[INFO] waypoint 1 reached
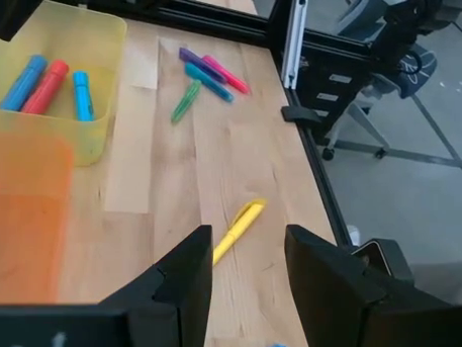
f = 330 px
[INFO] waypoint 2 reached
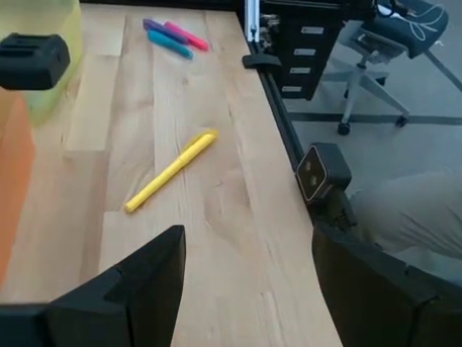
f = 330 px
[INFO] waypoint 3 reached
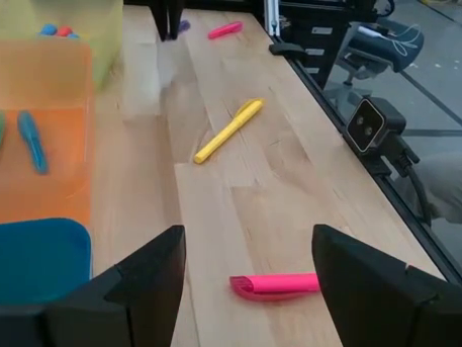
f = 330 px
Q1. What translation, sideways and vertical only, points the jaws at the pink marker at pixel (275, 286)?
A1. 1.0 in right, 3.3 in down

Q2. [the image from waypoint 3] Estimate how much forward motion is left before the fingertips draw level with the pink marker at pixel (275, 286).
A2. 3.4 in

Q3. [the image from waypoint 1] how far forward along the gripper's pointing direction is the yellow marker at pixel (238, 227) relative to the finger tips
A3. 7.5 in

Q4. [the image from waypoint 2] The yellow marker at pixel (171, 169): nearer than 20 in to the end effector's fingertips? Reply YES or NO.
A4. YES

